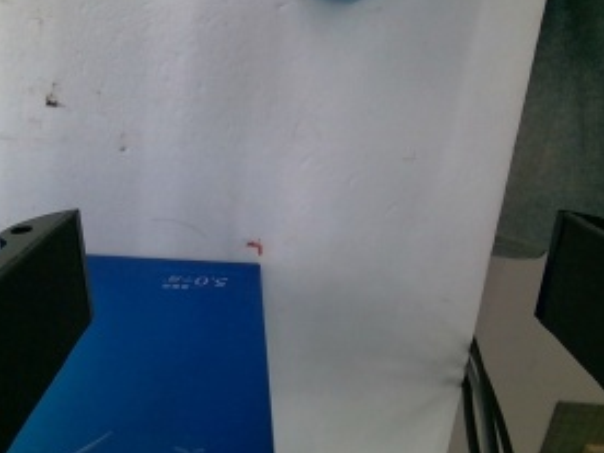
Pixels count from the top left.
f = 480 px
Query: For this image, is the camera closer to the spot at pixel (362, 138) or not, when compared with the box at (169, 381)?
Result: no
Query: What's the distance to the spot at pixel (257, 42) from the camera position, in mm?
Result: 242
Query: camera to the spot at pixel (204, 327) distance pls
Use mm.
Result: 209
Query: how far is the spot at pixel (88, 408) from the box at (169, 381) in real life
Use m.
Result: 0.029
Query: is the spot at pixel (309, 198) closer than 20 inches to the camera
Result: yes
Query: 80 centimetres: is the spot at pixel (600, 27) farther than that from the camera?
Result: no
